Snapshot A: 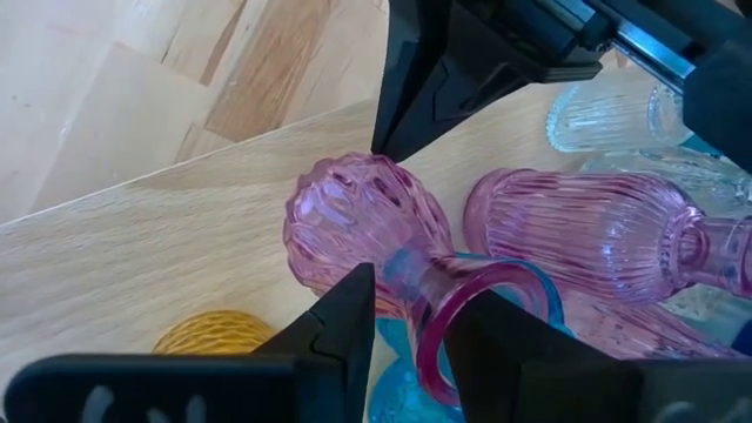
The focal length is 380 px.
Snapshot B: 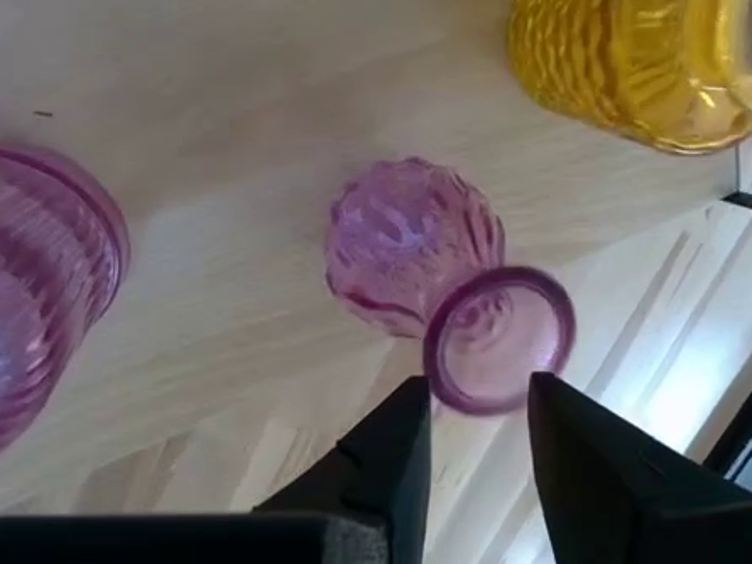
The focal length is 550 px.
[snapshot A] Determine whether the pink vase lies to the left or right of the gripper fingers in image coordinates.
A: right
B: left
A
